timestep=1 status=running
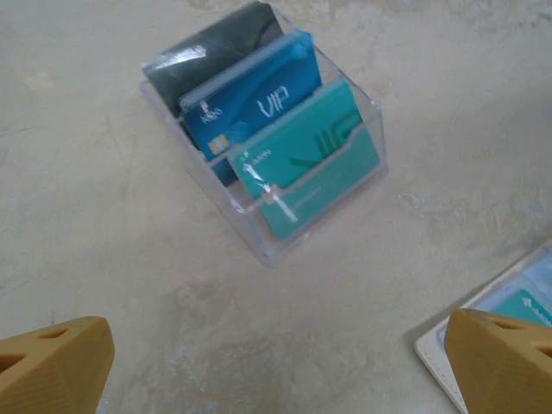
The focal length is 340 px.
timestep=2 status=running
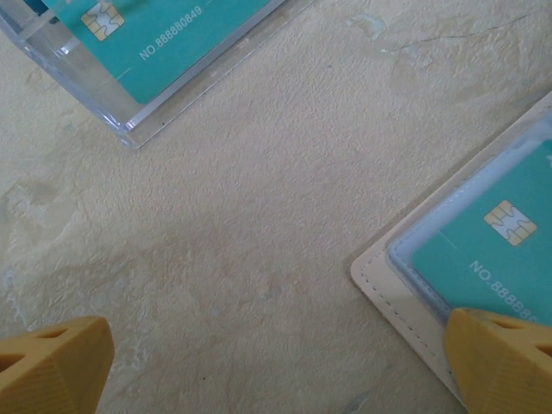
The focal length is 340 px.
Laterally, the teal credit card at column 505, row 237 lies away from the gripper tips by 6.6 cm to the right.
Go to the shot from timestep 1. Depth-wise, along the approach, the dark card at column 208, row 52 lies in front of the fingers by 14.7 cm.
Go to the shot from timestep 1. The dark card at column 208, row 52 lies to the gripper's left.
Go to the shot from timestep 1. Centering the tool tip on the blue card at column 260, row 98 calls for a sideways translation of 0.9 cm to the left.
